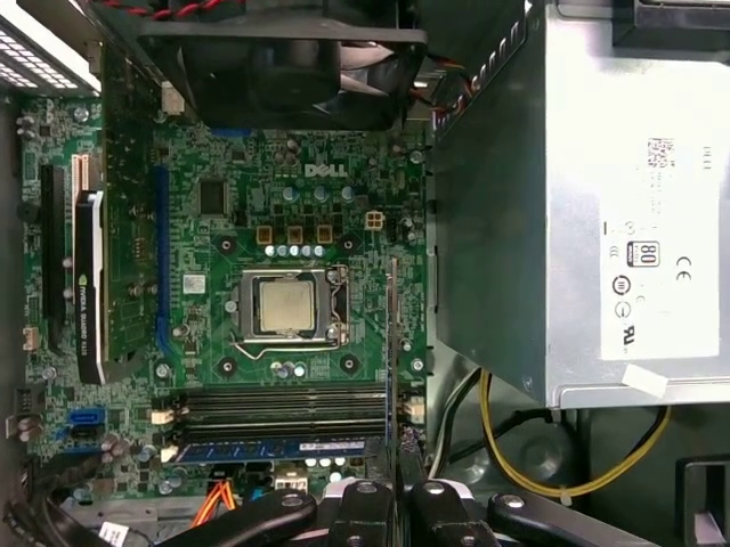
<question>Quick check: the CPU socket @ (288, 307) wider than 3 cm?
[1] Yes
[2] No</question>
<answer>1</answer>
